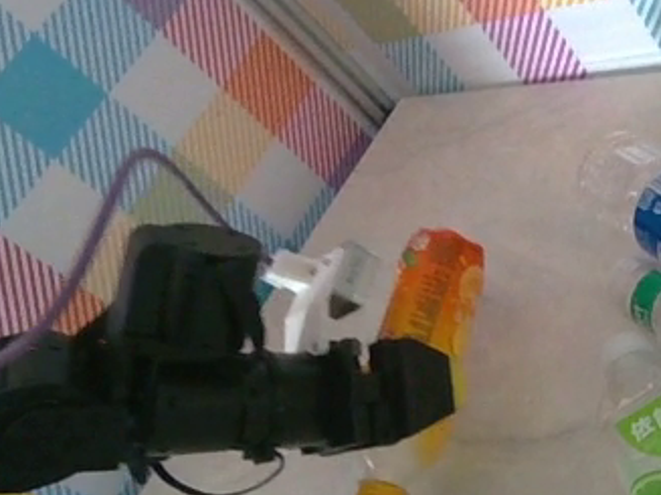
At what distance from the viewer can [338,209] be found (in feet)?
2.941

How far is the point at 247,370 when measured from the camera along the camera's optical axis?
1.420ft

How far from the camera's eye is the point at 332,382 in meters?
0.462

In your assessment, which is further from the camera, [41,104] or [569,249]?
[41,104]

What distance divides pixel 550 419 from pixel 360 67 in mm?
564

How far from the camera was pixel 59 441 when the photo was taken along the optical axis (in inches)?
14.95

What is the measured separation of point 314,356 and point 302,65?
56.1 centimetres

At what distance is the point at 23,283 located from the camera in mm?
816

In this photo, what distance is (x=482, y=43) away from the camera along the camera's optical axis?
770 mm

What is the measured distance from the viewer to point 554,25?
26.80 inches

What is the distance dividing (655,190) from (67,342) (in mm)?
347

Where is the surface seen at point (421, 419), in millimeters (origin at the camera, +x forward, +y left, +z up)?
(469, -54, -102)

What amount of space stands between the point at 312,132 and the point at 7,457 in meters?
0.654

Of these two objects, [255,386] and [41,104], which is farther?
[41,104]

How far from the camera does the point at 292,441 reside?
0.460 m

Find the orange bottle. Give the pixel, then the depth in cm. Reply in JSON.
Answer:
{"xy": [437, 281], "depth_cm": 53.0}

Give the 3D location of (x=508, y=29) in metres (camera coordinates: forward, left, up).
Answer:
(0.726, -0.167, 0.205)

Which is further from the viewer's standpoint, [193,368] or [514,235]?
[514,235]
